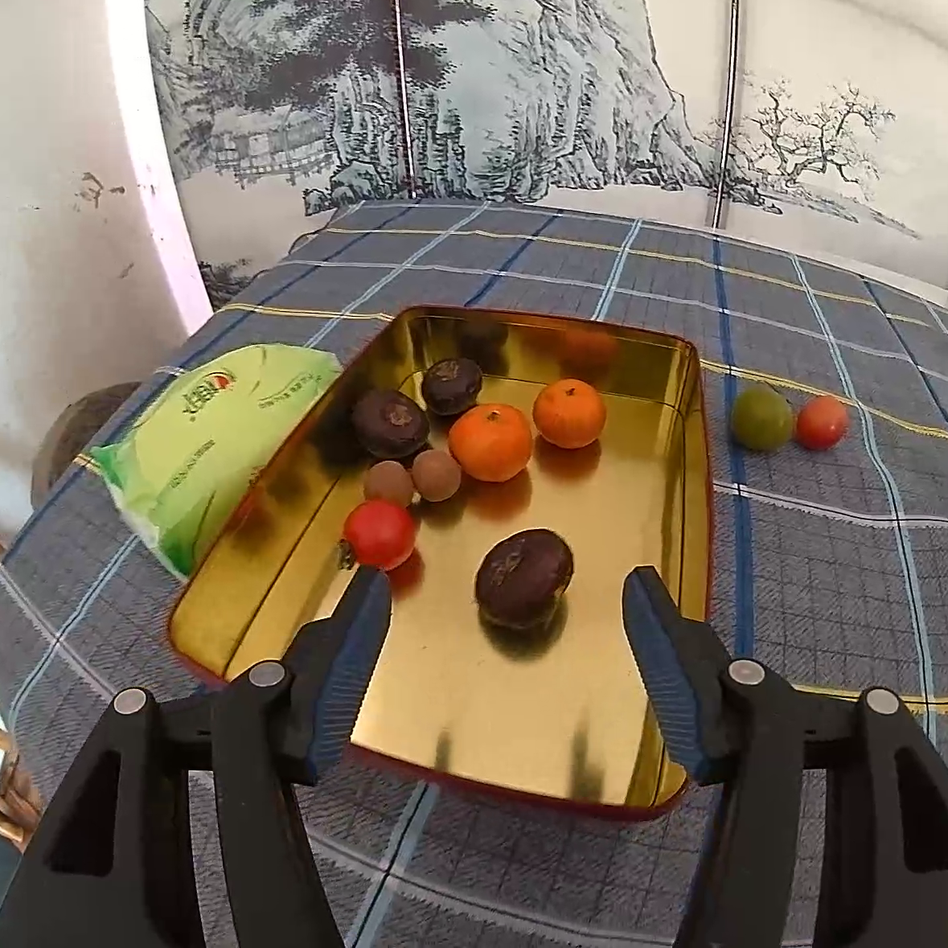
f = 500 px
Q1. Compute the depth of the green packet at (x=191, y=456) in camera coordinates.
1: 11.2 cm
2: 3.8 cm
3: 19.0 cm
4: 6.5 cm
A1. 3

Q2. The green fruit at (x=759, y=416) to the green packet at (x=191, y=456), how far?
1: 28.8 cm
2: 14.8 cm
3: 3.9 cm
4: 7.6 cm
A2. 1

Q3. Could you tell me the width of the dark round fruit at (x=522, y=579)?
1: 6.4 cm
2: 3.3 cm
A3. 2

Q4. From where this photo was taken, how far away is the cloth at (x=888, y=557)?
1: 36.1 cm
2: 20.5 cm
3: 11.6 cm
A4. 2

